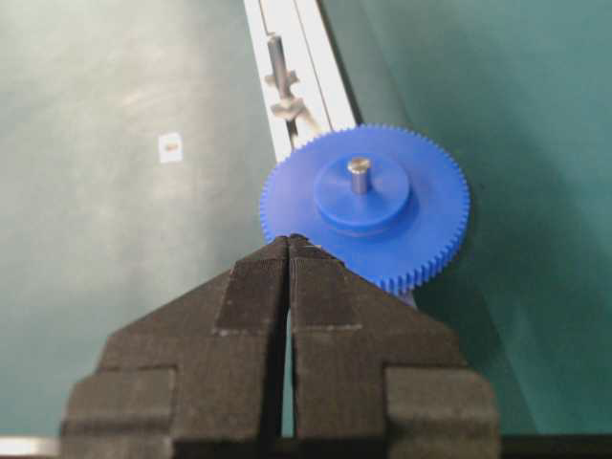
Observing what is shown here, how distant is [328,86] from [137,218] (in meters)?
0.165

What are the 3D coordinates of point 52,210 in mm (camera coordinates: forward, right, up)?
(453, -182, 21)

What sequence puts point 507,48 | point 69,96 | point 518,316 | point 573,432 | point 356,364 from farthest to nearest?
1. point 69,96
2. point 507,48
3. point 518,316
4. point 573,432
5. point 356,364

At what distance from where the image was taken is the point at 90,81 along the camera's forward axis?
532 millimetres

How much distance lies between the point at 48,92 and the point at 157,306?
25.3 cm

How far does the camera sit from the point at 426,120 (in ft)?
1.461

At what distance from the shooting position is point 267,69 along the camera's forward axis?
1.528 ft

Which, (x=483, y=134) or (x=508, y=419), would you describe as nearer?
(x=508, y=419)

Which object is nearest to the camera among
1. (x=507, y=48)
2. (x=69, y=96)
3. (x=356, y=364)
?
(x=356, y=364)

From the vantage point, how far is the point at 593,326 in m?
0.341

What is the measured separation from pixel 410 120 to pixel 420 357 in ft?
1.243

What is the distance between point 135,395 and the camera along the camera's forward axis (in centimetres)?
8.1

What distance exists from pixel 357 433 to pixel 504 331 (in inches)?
11.46

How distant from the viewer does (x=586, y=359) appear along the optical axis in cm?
33.1

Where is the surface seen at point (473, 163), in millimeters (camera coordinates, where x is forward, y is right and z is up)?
(418, 115, 51)

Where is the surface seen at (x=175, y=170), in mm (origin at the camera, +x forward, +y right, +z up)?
(456, -93, 50)

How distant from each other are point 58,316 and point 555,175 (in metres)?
0.333

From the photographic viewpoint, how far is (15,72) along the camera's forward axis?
1.826 ft

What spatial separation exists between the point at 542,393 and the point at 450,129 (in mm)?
195

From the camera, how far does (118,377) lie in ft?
0.275

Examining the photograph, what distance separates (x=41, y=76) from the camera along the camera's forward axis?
21.50 inches

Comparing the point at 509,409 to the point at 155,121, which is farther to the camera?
the point at 155,121

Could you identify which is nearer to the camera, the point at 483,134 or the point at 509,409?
the point at 509,409
